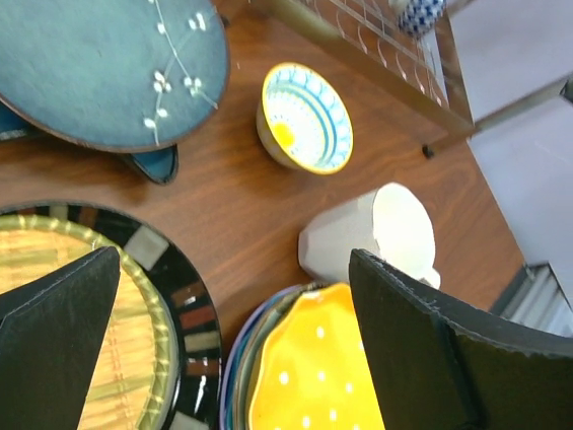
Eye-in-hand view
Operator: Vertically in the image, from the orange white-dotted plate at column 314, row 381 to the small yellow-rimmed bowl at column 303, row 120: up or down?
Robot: up
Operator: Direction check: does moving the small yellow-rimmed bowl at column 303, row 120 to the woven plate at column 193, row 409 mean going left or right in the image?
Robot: left
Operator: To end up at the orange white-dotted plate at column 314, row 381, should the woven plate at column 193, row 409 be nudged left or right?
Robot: right
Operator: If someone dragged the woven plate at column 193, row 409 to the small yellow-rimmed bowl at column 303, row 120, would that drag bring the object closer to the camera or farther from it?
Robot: farther
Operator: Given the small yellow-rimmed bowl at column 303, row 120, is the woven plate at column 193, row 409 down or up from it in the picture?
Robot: down
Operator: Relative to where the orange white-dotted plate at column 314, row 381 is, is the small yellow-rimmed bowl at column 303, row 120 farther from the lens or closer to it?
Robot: farther
